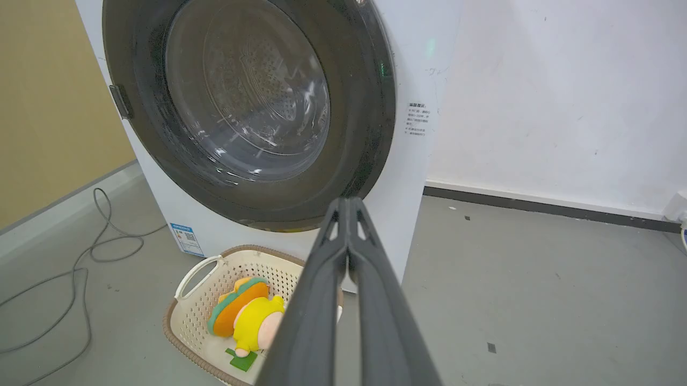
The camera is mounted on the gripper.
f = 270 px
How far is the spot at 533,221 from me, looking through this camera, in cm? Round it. 91 cm.
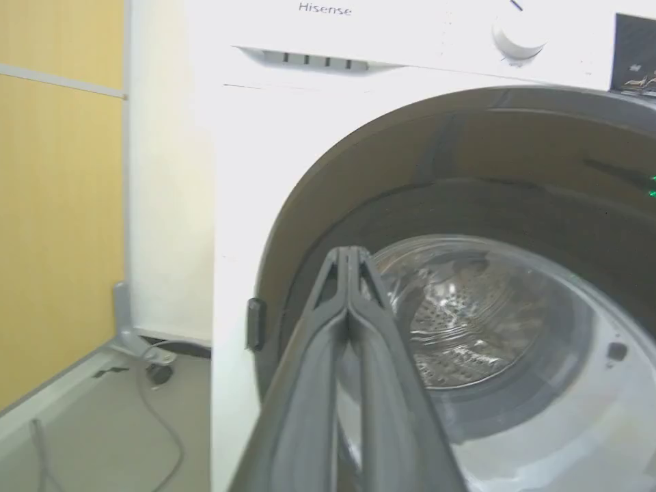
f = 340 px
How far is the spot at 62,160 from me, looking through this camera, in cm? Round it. 78 cm.
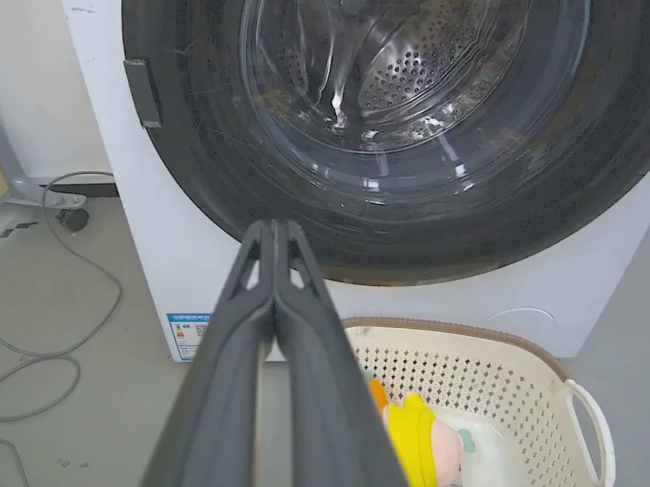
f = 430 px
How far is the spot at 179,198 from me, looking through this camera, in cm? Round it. 47 cm.
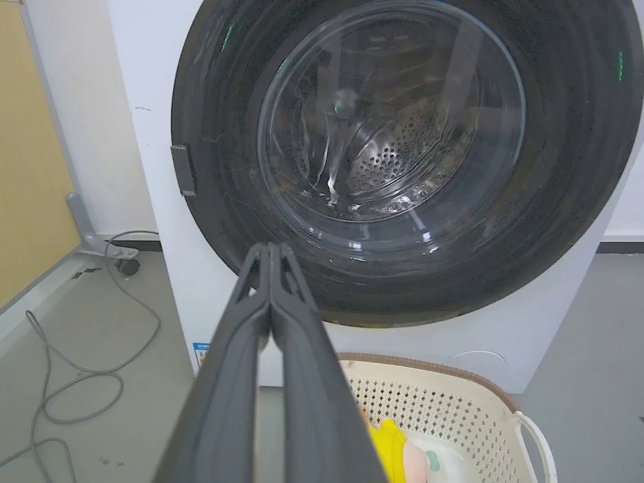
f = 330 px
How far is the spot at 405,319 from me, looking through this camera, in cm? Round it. 47 cm.
